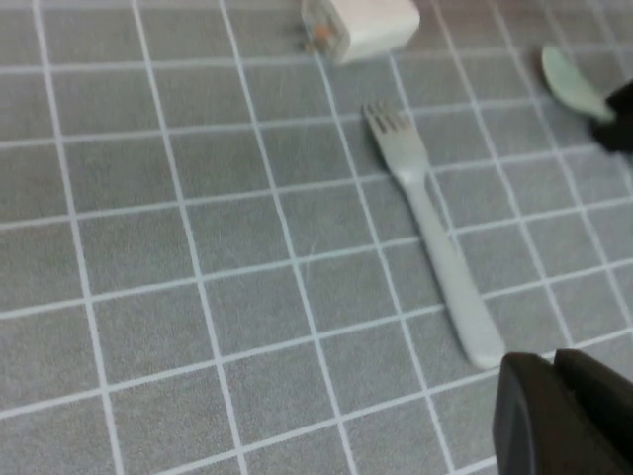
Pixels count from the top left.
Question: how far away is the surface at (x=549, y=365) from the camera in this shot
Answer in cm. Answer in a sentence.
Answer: Relative to the camera, the surface at (x=549, y=365) sits at a depth of 10.4 cm.

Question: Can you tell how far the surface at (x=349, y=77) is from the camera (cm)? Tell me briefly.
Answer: The surface at (x=349, y=77) sits 35.9 cm from the camera.

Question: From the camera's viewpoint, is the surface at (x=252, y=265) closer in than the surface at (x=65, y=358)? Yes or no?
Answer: no

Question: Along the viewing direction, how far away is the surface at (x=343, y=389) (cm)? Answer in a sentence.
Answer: Measured from the camera, the surface at (x=343, y=389) is 28.7 cm away.

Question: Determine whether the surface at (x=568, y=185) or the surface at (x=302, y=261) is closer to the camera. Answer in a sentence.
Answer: Out of the surface at (x=568, y=185) and the surface at (x=302, y=261), closest to the camera is the surface at (x=302, y=261).

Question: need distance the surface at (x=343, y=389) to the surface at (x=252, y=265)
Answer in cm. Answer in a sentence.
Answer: Measured in 3D, the distance from the surface at (x=343, y=389) to the surface at (x=252, y=265) is 7.5 cm.

